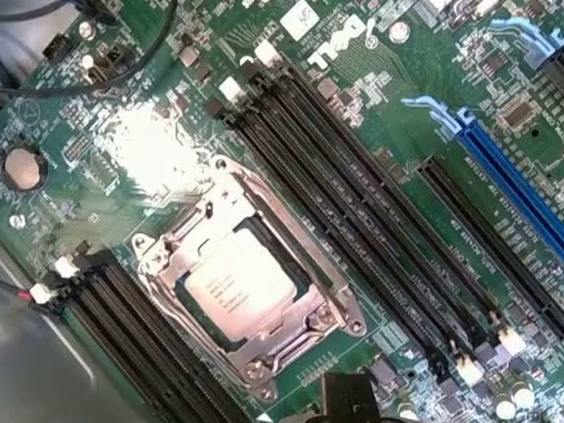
- direct distance the metal-framed socket seen at (x=244, y=289)–the green motherboard seen at (x=409, y=127): 0.100 m.
- direct distance the spot at pixel (x=248, y=417)–the spot at pixel (x=263, y=56): 0.166 m.
- direct distance the spot at pixel (x=328, y=308)–the spot at pixel (x=124, y=304): 0.102 m.
- direct distance the spot at pixel (x=56, y=271)–the spot at pixel (x=226, y=56): 0.127 m.
- the green motherboard seen at (x=409, y=127)-the spot at pixel (x=56, y=271) closer to camera: The green motherboard seen at (x=409, y=127).
- the metal-framed socket seen at (x=244, y=289) observed depth: 0.227 m.
- the spot at pixel (x=124, y=304) depth from viewpoint: 0.250 m.
